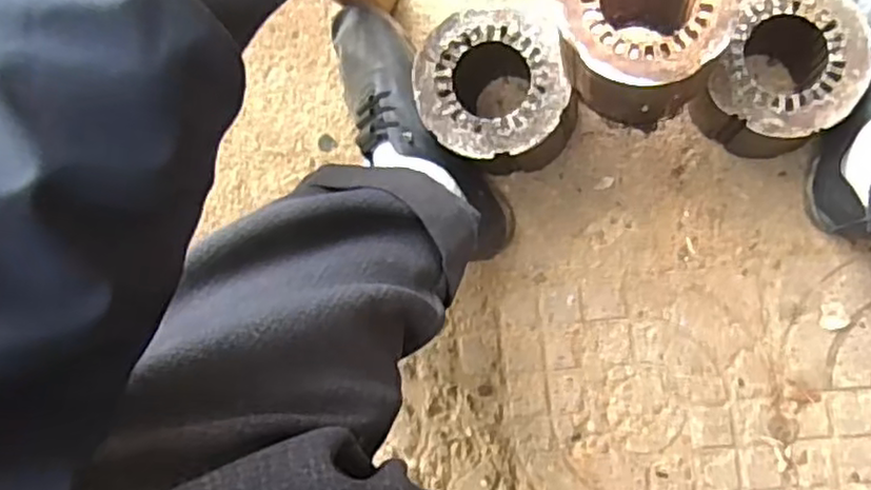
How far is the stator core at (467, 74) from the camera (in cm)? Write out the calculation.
Opposite edges: (494, 8), (494, 174)
Actual size ≈ 15.0 cm
Size in the image = 174 - 8 = 166 px
Focal length ≈ 710 px
Depth = focal length * actual size / size in the image = 710 * 15.0 / 166 = 64.2 cm
